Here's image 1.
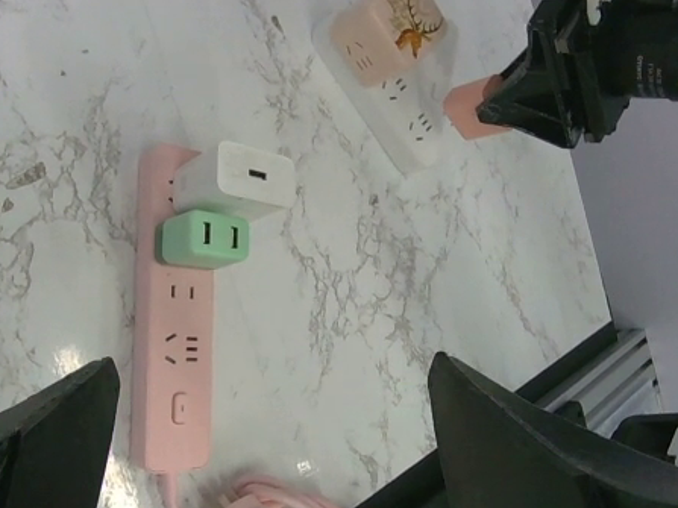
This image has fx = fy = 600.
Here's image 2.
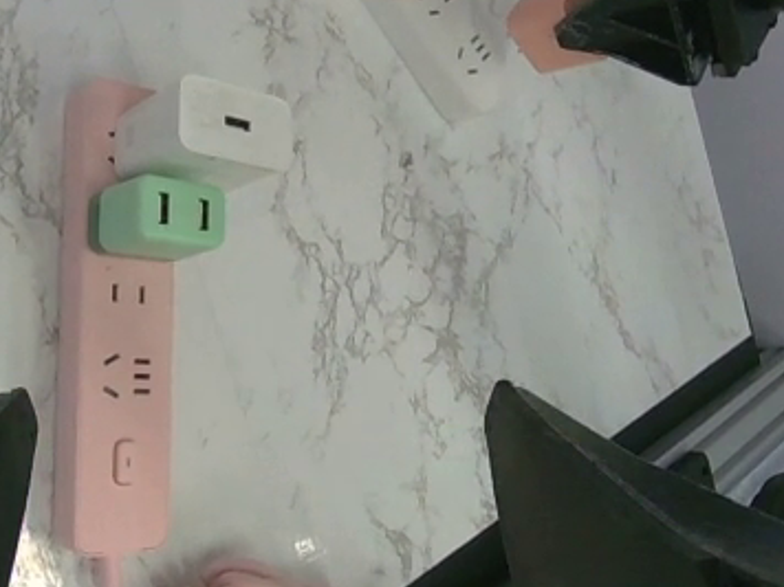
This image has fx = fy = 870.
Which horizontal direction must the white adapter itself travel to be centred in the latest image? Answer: right
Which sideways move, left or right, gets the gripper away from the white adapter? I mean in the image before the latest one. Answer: right
